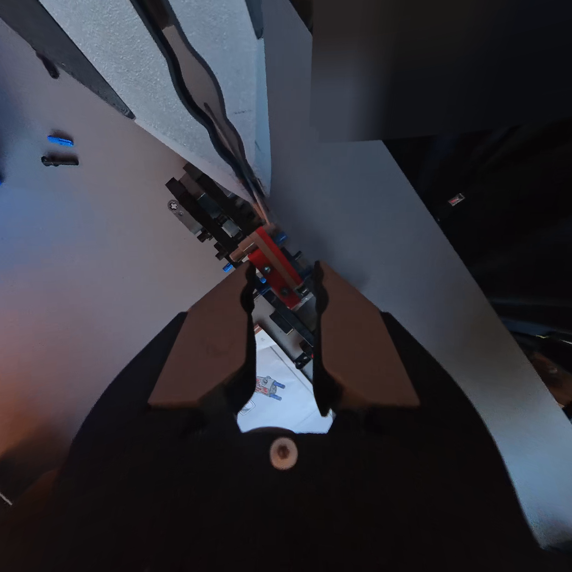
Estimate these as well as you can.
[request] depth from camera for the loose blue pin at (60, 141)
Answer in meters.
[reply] The z-distance from the camera to the loose blue pin at (60, 141) is 0.195 meters.
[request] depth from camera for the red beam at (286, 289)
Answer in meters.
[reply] The z-distance from the camera to the red beam at (286, 289) is 0.133 meters.
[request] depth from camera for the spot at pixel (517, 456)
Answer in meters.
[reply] The z-distance from the camera to the spot at pixel (517, 456) is 0.251 meters.
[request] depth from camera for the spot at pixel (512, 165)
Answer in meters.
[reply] The z-distance from the camera to the spot at pixel (512, 165) is 0.230 meters.
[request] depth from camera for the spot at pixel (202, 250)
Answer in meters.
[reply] The z-distance from the camera to the spot at pixel (202, 250) is 0.215 meters.
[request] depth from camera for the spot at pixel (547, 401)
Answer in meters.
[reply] The z-distance from the camera to the spot at pixel (547, 401) is 0.248 meters.
